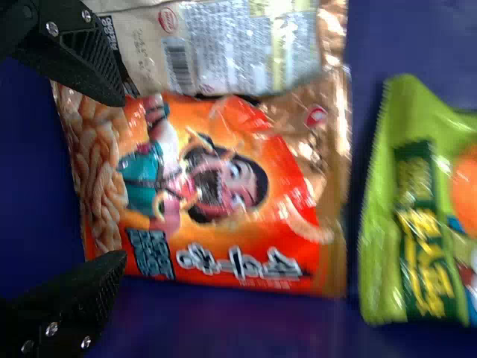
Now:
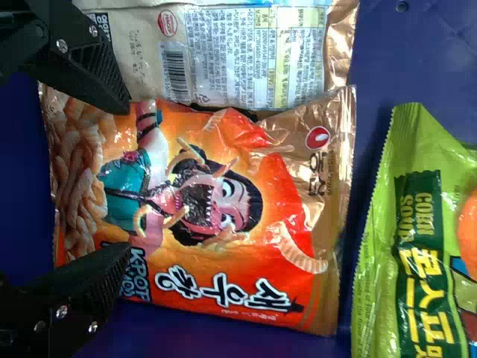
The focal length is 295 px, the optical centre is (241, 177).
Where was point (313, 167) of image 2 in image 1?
[312, 144]
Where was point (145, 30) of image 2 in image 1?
[148, 29]
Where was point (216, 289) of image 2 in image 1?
[233, 264]
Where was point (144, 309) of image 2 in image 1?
[168, 287]
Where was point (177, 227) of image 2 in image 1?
[193, 211]
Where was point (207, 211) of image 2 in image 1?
[219, 194]
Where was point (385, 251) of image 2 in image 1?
[387, 218]
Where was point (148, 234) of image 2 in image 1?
[167, 218]
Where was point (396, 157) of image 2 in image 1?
[392, 128]
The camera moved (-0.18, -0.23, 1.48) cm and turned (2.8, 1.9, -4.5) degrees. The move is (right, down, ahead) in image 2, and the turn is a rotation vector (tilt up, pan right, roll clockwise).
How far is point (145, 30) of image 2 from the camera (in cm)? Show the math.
Same point in image 1: (148, 29)
Lens distortion: small
With the camera's turn undone = (148, 29) rotated by (-2.8, -1.9, 4.5) degrees = (151, 38)
Parallax in y = 38 − 30 = 8 px, too small to triangulate
Estimated depth ≈ 18.5 cm
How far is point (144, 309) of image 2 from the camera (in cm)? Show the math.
Same point in image 1: (168, 287)
Lens distortion: small
With the camera's turn undone = (168, 287) rotated by (-2.8, -1.9, 4.5) degrees = (147, 298)
Parallax in y = 298 − 309 = -11 px
Pixels from centre = 298 − 177 = 121 px
Depth = (focal length × move down − pixels from centre × move ahead) / parallax = (295 × (-0.23) − 121 × 1.48) / (-11) = (-67.85 − 179.08) / (-11) = -246.93 / (-11) = 22.4 cm
